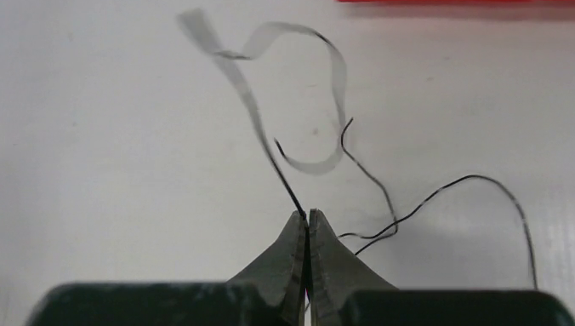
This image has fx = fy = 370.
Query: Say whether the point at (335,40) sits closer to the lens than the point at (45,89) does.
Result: Yes
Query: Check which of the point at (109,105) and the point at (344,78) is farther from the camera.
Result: The point at (109,105)
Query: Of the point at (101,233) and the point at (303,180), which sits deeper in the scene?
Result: The point at (101,233)
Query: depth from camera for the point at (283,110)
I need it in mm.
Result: About 290 mm
